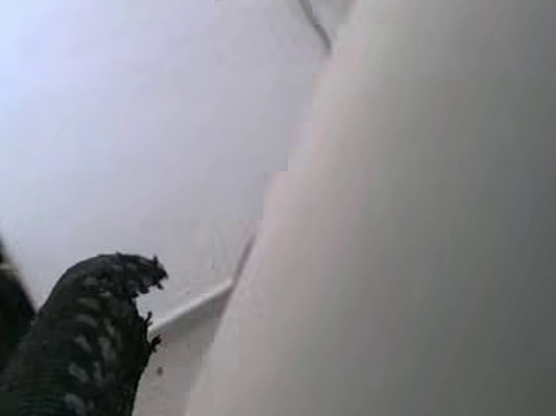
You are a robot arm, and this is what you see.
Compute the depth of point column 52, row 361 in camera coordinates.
6.8 cm
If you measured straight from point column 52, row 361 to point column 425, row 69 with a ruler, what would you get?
5.0 cm
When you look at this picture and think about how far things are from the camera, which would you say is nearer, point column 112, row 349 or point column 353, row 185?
point column 353, row 185
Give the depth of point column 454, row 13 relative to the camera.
4.4 cm
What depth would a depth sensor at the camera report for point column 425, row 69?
4.7 cm
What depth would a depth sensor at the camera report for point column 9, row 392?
6.4 cm
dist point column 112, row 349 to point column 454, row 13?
5.2 cm
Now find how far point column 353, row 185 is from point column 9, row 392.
4.4 cm
